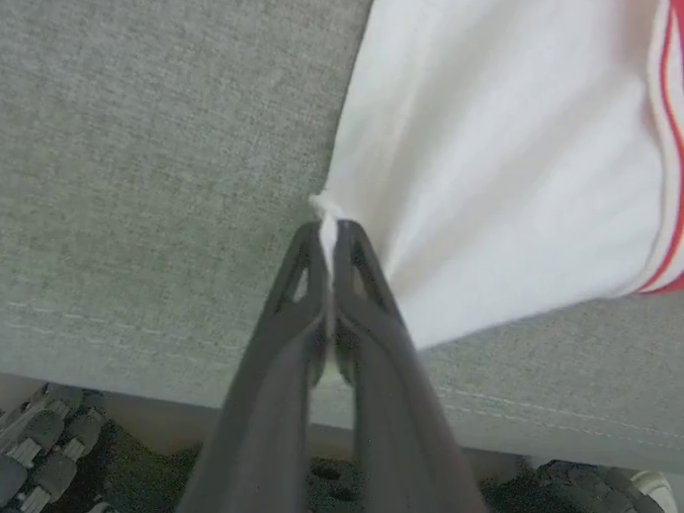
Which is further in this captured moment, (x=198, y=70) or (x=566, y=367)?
(x=566, y=367)

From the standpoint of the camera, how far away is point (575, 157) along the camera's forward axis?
14.3 centimetres

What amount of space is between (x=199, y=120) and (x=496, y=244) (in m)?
0.08

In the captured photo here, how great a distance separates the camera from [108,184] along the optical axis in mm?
114

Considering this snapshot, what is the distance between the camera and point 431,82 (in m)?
0.13

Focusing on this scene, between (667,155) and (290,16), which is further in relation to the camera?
(667,155)

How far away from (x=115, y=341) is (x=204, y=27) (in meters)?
0.08

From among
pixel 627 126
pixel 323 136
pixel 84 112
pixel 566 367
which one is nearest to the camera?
pixel 84 112

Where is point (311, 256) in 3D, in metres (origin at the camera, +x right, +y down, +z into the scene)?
(-0.006, 0.000, 0.094)

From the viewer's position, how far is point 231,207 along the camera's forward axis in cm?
12.5

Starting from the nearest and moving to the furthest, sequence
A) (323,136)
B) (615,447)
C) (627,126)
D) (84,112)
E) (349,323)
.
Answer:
1. (349,323)
2. (84,112)
3. (323,136)
4. (627,126)
5. (615,447)

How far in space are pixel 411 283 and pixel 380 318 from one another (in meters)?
0.05

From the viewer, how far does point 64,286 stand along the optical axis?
119 mm

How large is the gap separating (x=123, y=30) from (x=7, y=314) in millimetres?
74

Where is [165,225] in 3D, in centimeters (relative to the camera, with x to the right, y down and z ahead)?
(-4.4, -0.8, 12.1)

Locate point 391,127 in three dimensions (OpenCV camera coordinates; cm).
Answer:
(1.3, -3.4, 12.9)

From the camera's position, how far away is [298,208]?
0.430 feet

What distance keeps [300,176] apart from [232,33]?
0.04 meters

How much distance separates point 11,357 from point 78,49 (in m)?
0.08

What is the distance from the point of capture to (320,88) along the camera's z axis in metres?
0.12

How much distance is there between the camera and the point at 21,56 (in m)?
0.10

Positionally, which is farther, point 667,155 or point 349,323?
point 667,155

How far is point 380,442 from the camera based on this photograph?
0.07 m
